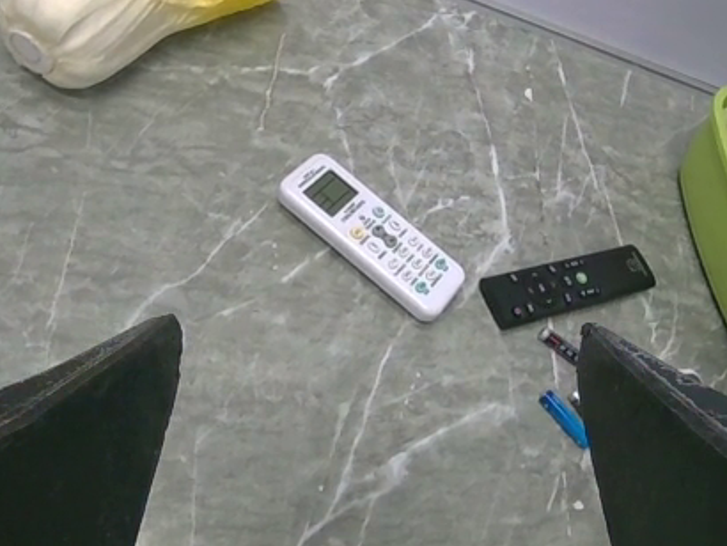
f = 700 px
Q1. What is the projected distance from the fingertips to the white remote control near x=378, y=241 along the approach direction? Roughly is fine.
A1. Around 21 cm forward.

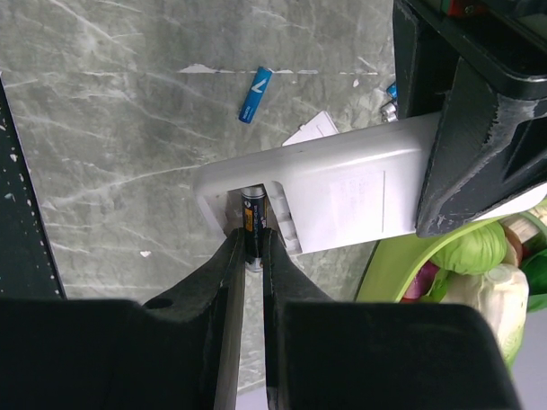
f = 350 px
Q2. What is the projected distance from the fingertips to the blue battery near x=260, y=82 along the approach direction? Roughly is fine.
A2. Around 15 cm forward.

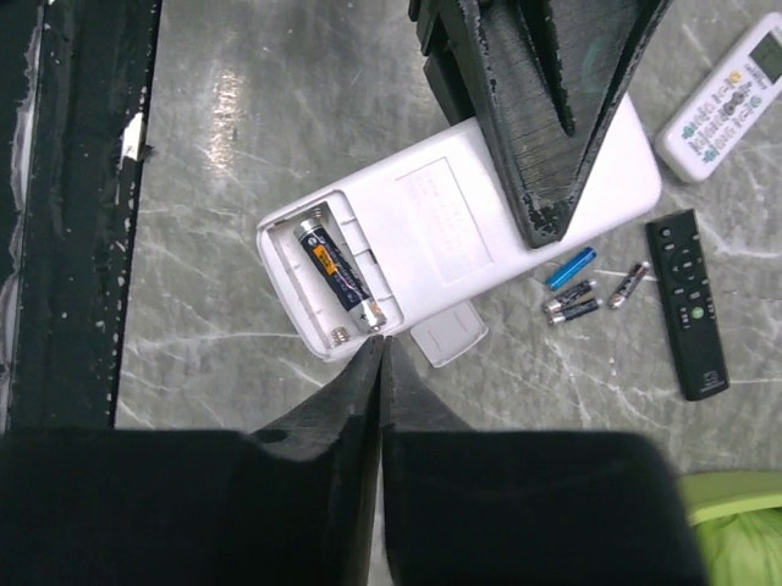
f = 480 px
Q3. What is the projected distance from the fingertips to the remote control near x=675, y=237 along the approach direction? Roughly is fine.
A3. Around 19 cm forward.

